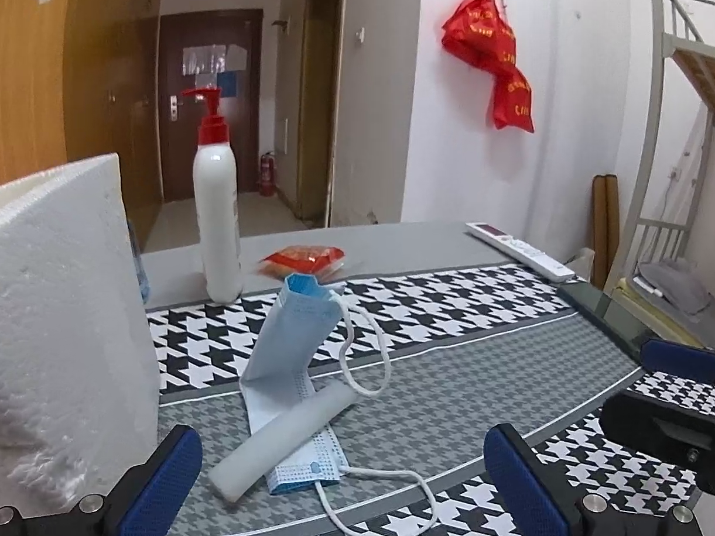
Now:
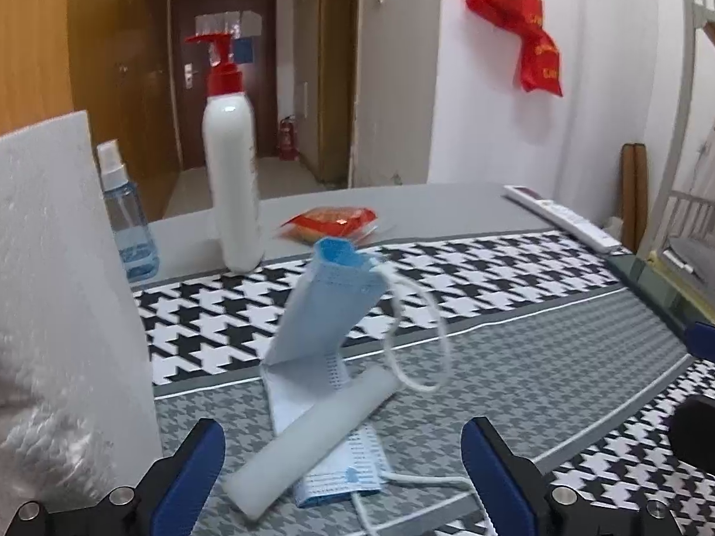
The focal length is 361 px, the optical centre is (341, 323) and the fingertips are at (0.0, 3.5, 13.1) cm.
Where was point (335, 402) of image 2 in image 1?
[301, 410]
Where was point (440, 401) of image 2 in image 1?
[392, 411]
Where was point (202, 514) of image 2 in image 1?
[188, 501]
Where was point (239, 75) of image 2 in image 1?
[225, 126]
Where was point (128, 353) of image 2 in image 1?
[139, 383]
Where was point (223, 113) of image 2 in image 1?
[210, 161]
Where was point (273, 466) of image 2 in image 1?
[248, 461]
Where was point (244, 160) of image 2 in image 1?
[228, 203]
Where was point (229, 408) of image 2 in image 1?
[213, 415]
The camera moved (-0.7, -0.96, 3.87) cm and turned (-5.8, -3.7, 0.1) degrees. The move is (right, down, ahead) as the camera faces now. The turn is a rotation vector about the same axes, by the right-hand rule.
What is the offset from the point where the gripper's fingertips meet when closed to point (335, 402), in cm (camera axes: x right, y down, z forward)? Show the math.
In image 1: (301, 410)
Lens distortion: small
Without the rotation = (301, 410) rotated by (5.8, 3.7, -0.1) degrees = (325, 372)
Disparity in y = 372 - 402 = -30 px
Pixels from centre = 372 - 323 = 49 px
Depth = (focal length · move down - pixels from centre · move ahead) / disparity = (361 · (-0.96) - 49 · 3.87) / (-30) = (-346.56 - 189.63) / (-30) = -536.19 / (-30) = 17.9 cm
Right of the camera = (x - centre x) · depth / focal length = (335 - 341) · 17.9 / 361 = -0.3 cm
Down from the camera = (y - centre y) · depth / focal length = (402 - 323) · 17.9 / 361 = 3.9 cm
Offset = (right, down, depth) - fingertips = (-0.3, 3.9, 17.9) - (0.0, 3.5, 13.1) = (-0.3, 0.4, 4.8) cm
Is that point where the fingertips would close? no
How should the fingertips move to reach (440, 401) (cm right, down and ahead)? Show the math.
In image 1: (392, 411)
Lens distortion: small
Without the rotation = (392, 411) rotated by (5.8, 3.7, -0.1) degrees = (415, 374)
Disparity in y = 374 - 401 = -27 px
Pixels from centre = 374 - 323 = 51 px
Depth = (focal length · move down - pixels from centre · move ahead) / disparity = (361 · (-0.96) - 51 · 3.87) / (-27) = (-346.56 - 197.37) / (-27) = -543.93 / (-27) = 20.1 cm
Right of the camera ≈ 5.7 cm
Down from the camera ≈ 4.5 cm
Offset = (right, down, depth) - fingertips = (5.7, 4.5, 20.1) - (0.0, 3.5, 13.1) = (5.7, 1.0, 7.0) cm
Is that point where the fingertips would close? no
